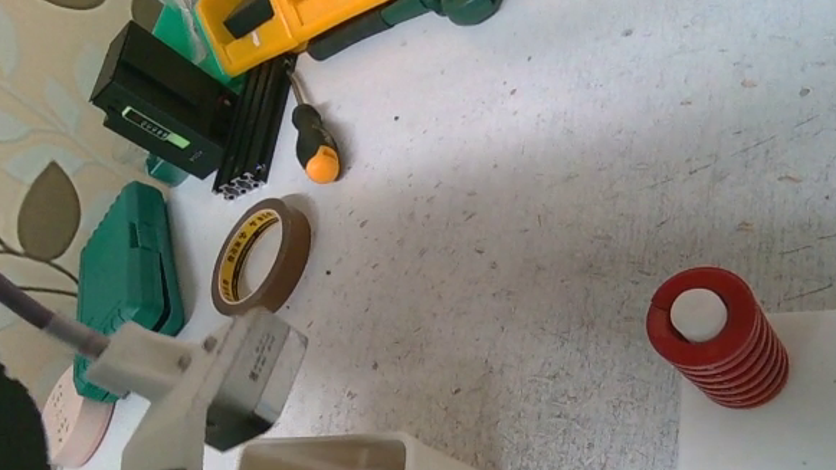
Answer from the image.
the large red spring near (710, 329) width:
3 centimeters
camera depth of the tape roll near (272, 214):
44 centimeters
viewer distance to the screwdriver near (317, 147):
41 centimeters
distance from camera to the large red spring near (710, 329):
15 centimeters
